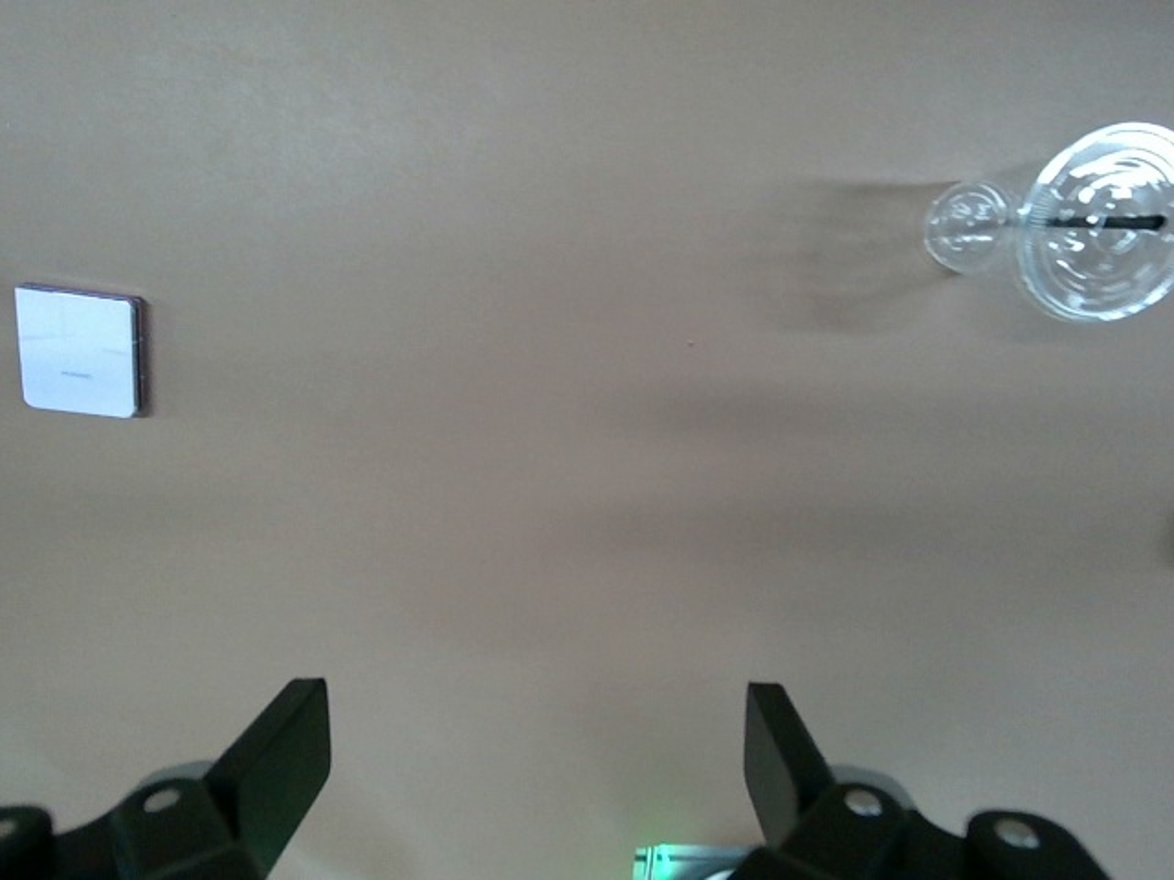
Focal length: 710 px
**Give me the width of the phone, please. Give it in cm.**
Looks like 8.0 cm.

**What is the distance between the camera and the phone in cm?**
The depth is 48.5 cm.

